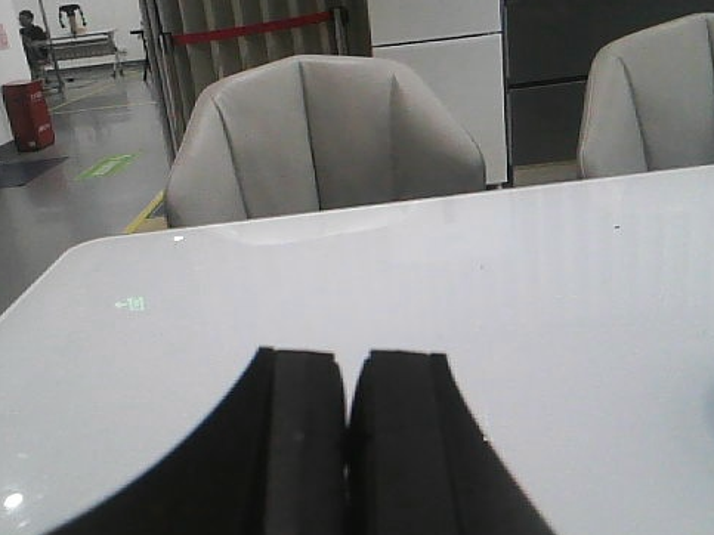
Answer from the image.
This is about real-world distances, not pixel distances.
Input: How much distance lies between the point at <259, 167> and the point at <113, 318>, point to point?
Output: About 52.3 centimeters, straight-line.
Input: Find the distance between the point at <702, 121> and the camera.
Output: The depth is 107.7 centimeters.
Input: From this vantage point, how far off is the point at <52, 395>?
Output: Estimated at 55.6 centimeters.
